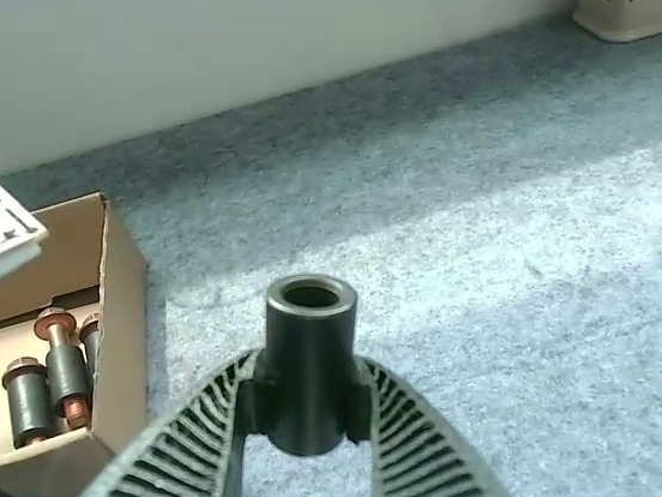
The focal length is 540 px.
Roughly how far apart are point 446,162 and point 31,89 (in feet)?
1.02

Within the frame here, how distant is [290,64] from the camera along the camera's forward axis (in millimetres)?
446

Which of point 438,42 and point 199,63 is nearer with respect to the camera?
point 199,63

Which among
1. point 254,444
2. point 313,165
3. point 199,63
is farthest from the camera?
point 199,63

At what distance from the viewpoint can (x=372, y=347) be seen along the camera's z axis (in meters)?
0.26

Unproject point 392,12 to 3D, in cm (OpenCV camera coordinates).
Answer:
(5.0, -18.9, 44.0)

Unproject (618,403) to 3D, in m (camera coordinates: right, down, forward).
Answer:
(0.119, 0.064, 0.221)

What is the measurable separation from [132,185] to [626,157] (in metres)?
0.33

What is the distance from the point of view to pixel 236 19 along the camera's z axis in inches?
16.36

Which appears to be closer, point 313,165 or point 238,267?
point 238,267

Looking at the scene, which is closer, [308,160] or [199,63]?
[308,160]

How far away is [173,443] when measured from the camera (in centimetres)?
9.2

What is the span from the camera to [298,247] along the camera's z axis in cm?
32.3

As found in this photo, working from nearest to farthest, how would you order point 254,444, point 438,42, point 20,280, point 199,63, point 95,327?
point 254,444, point 95,327, point 20,280, point 199,63, point 438,42

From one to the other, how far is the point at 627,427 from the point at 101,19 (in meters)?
0.41

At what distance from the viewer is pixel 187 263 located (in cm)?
33.1

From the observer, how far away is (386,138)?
387 millimetres

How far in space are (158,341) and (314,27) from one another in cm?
27.7

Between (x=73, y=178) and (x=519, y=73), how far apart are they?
0.35 meters

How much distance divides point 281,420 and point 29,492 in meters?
0.16

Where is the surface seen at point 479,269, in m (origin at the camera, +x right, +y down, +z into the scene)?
(0.079, 0.011, 0.286)

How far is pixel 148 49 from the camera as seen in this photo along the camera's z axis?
0.41m

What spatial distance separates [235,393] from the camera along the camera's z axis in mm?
106
